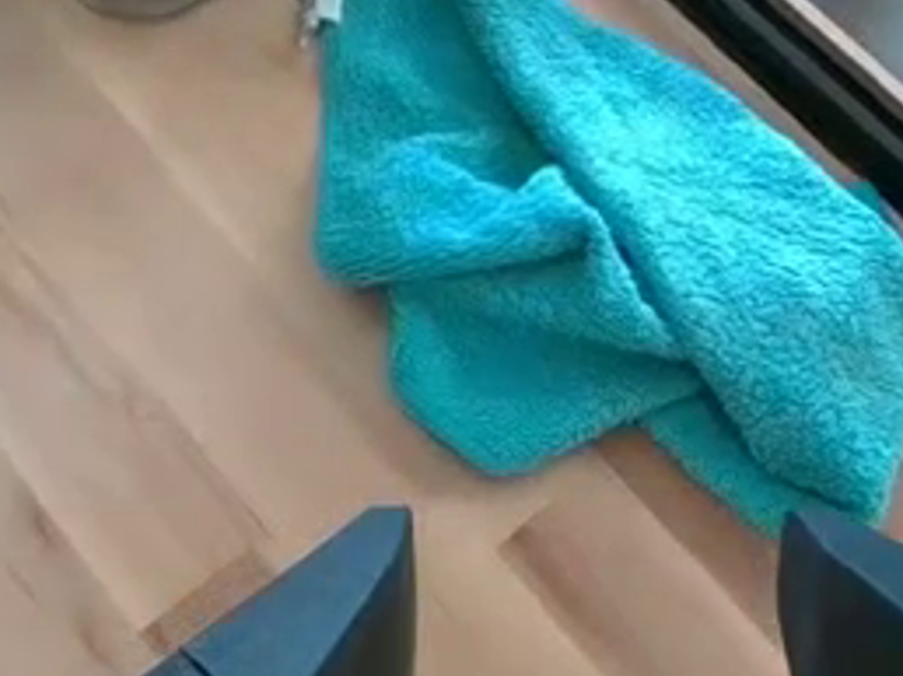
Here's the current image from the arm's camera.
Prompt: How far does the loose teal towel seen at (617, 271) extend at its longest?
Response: 232 mm

